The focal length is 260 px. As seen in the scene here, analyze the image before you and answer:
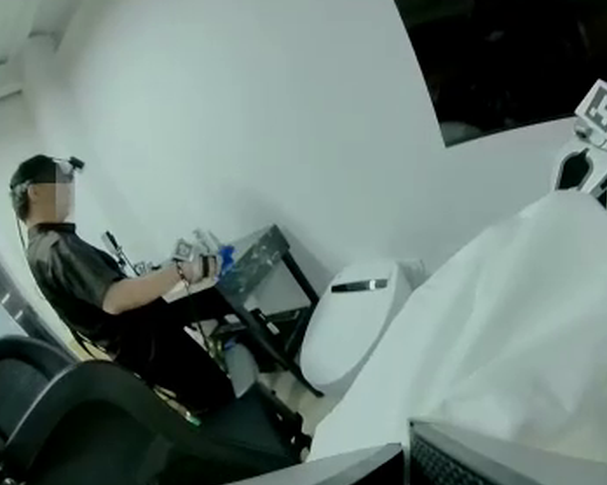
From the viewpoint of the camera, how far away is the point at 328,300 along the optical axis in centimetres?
119.1

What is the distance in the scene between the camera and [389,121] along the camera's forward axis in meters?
0.96

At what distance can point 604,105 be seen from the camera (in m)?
0.19

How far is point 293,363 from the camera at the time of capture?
123.3 centimetres

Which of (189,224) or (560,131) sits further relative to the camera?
(189,224)

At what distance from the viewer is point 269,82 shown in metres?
1.09

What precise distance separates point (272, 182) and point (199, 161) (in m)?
0.43

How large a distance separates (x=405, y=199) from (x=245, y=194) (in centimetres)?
79.2

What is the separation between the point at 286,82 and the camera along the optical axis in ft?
3.49

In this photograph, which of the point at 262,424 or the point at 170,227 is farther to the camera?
the point at 170,227

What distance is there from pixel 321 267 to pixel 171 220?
3.326ft

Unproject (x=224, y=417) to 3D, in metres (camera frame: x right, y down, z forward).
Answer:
(-0.325, 0.597, 0.850)

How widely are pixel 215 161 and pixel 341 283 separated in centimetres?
86.8

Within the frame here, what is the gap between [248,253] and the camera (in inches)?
47.80

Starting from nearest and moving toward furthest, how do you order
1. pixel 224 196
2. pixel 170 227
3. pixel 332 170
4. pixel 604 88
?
1. pixel 604 88
2. pixel 332 170
3. pixel 224 196
4. pixel 170 227

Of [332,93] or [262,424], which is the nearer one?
[262,424]

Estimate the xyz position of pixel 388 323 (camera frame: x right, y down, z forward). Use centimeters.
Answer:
(30.1, 29.7, 90.3)

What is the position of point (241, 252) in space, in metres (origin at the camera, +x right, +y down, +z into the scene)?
(-0.279, 0.039, 1.254)

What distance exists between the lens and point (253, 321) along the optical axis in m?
1.14

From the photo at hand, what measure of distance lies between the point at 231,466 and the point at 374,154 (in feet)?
3.63

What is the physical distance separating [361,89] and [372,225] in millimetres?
575

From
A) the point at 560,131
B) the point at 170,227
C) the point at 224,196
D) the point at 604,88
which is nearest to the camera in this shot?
the point at 604,88

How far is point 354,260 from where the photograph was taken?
1347 mm
